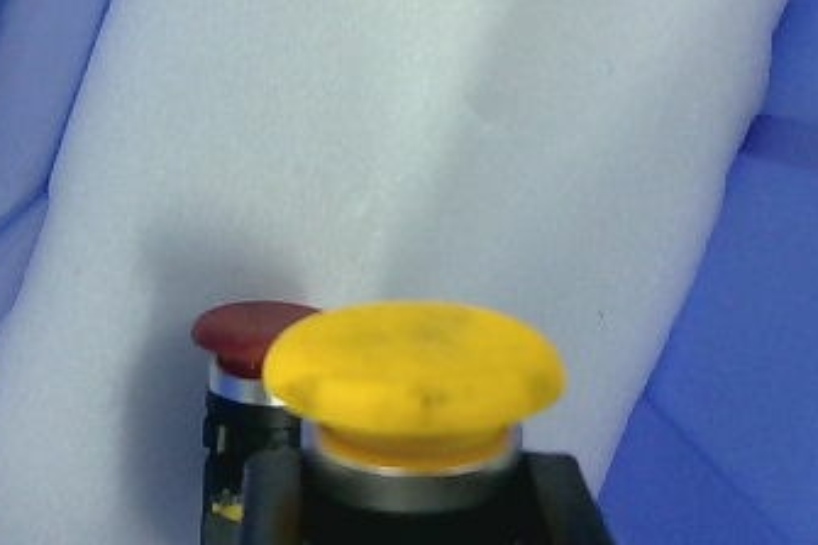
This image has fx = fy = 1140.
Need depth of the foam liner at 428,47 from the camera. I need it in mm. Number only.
303

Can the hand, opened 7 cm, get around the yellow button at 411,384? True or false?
True.

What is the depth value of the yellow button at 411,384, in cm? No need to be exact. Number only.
15

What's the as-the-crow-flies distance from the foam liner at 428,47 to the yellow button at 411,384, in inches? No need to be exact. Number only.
6

